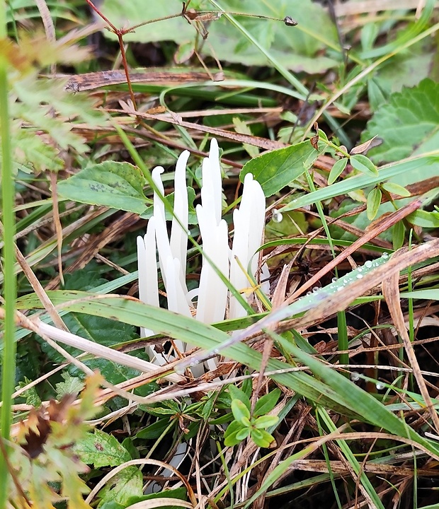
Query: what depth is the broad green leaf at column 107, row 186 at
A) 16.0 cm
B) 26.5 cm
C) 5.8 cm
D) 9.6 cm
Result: B
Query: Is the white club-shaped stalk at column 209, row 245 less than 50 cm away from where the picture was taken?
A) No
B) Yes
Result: B
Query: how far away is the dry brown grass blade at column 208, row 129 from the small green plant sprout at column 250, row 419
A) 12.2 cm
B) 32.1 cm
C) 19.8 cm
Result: A
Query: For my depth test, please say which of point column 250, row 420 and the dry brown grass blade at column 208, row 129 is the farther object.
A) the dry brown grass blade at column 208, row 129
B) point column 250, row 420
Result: A
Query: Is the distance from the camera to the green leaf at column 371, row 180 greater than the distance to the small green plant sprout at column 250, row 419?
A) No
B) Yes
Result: B
